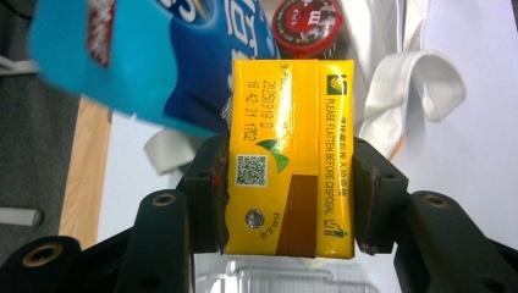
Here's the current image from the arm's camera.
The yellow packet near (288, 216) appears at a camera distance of 9 cm.
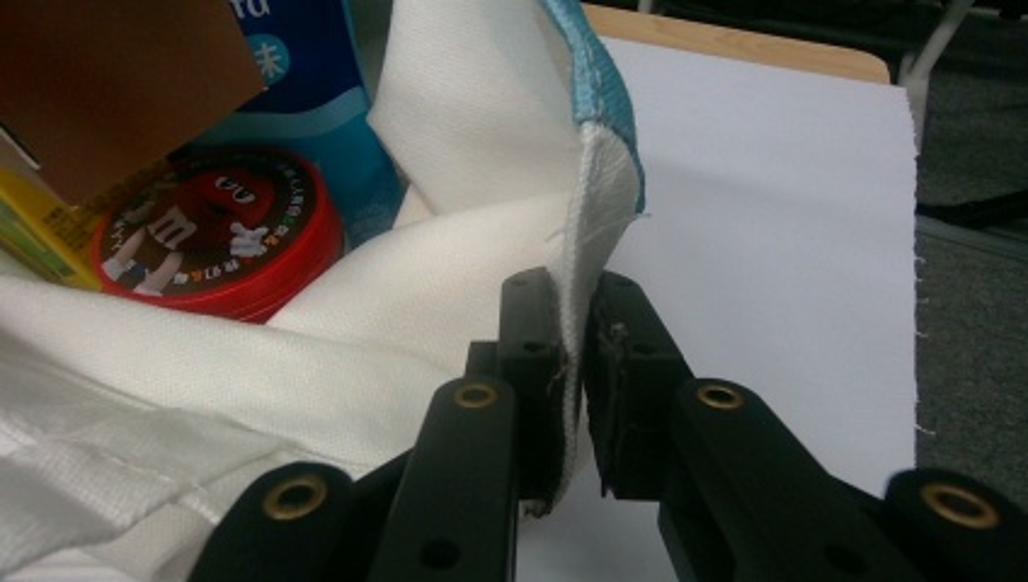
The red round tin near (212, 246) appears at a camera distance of 14 cm.
